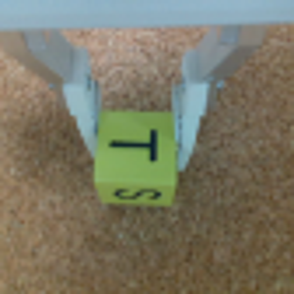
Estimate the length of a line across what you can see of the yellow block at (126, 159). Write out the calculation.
Real size ≈ 3.1 cm
Opposite edges: (96, 159), (173, 159)
Apparent size = 173 − 96 = 77 px
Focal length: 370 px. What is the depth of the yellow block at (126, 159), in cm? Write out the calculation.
Distance = focal length × real size / apparent size = 370 × 3.1 / 77 = 14.9 cm
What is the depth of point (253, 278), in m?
0.166
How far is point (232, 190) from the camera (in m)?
0.182
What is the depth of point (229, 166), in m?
0.187
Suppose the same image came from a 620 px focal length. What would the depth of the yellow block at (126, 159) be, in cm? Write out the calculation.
Distance = focal length × real size / apparent size = 620 × 3.1 / 77 = 25.0 cm
